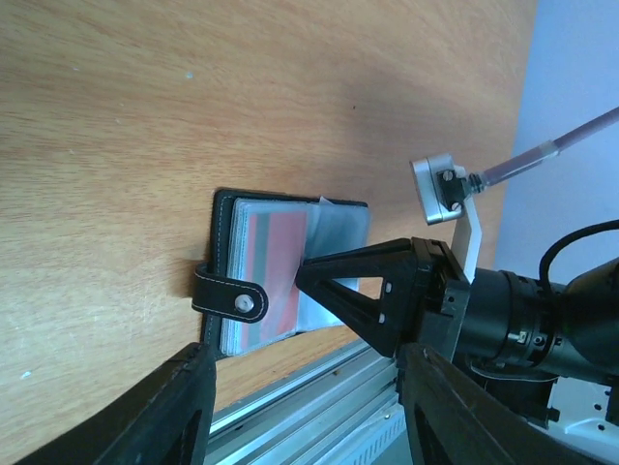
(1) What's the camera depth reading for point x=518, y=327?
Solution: 0.221 metres.
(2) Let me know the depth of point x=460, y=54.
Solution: Around 0.431 metres.
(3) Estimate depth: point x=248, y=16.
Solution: Roughly 0.208 metres from the viewpoint.
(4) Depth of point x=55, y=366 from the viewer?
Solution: 0.165 metres.
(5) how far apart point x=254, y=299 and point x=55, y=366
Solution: approx 0.092 metres
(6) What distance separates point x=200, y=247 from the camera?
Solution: Around 0.211 metres.
